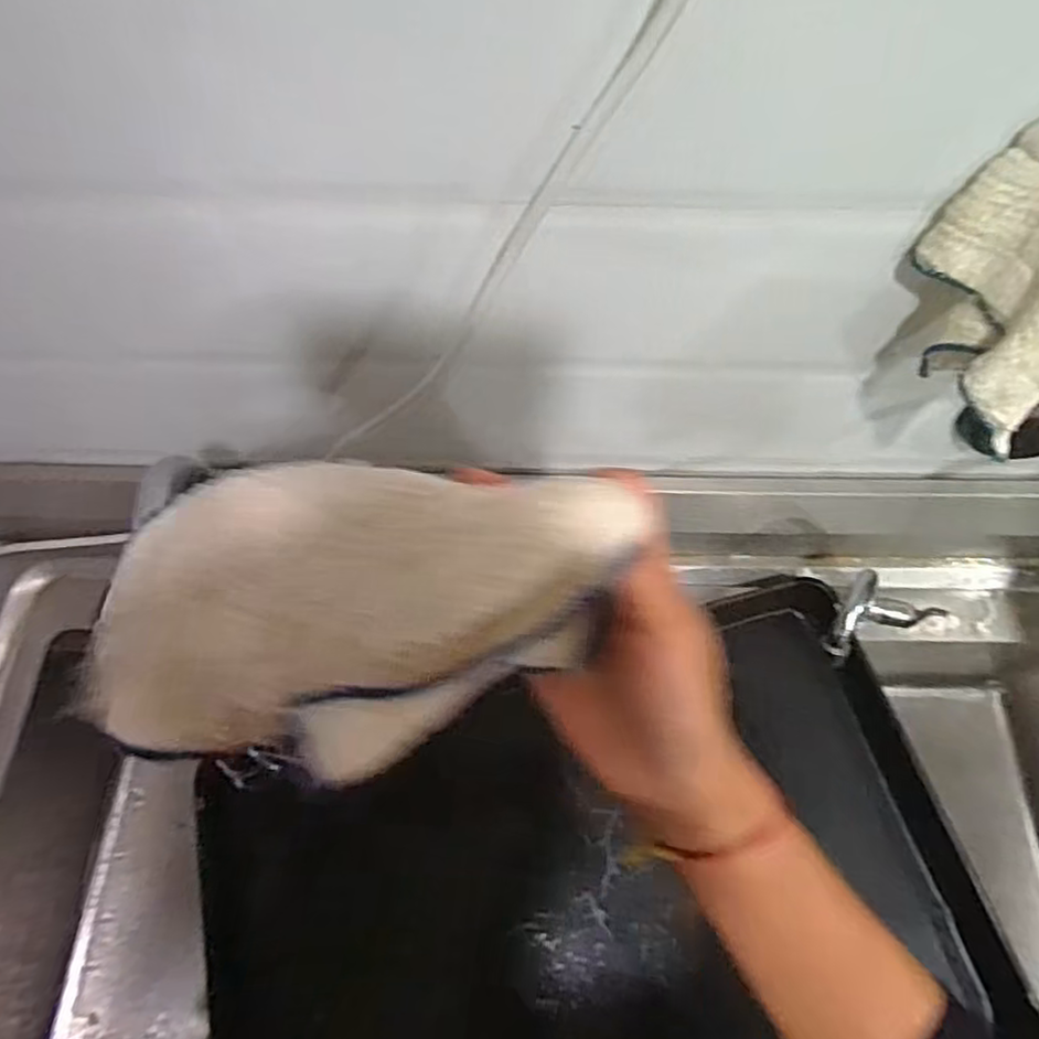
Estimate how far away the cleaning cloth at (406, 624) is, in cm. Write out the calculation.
Opposite edges: (101, 610), (587, 639)
Physical span ≈ 19.1 cm
Apparent span = √((587 - 101)² + (639 - 610)²) = 487 px
Focal length ≈ 730 px
Distance = focal length · physical span / apparent span = 730 · 19.1 / 487 = 28.6 cm
